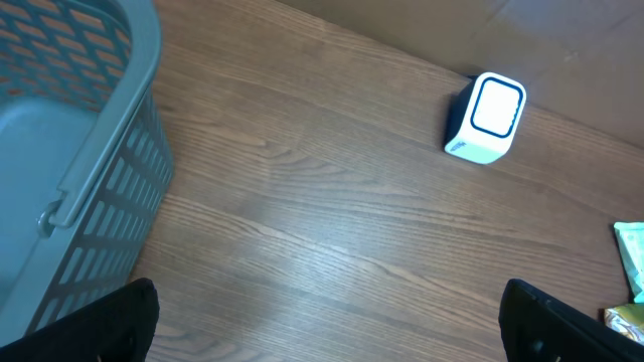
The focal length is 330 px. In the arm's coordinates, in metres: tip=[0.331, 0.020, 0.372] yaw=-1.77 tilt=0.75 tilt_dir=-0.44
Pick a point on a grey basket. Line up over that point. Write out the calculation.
Grey basket: pixel (86, 156)
Going straight down, the gripper lands at: (263, 276)
Error right in the image: about -0.121 m
Error up in the image: about 0.073 m
Image right, in the arm's axes = (cos(yaw), sin(yaw)) = (cos(-1.77), sin(-1.77)) = (-0.198, -0.980)
Image up, in the arm's axes = (-sin(yaw), cos(yaw)) = (0.980, -0.198)
Move = error right * image right + error up * image up = -0.121 * (-0.198, -0.980) + 0.073 * (0.980, -0.198) = (0.095, 0.104) m
Target = tip + move = (0.331, 0.020) + (0.095, 0.104) = (0.426, 0.124) m
Length of the move = sqrt(0.095^2 + 0.104^2) = 0.141 m
Lined up before the move (within 0.02 m)? 0.141 >= 0.02, so no
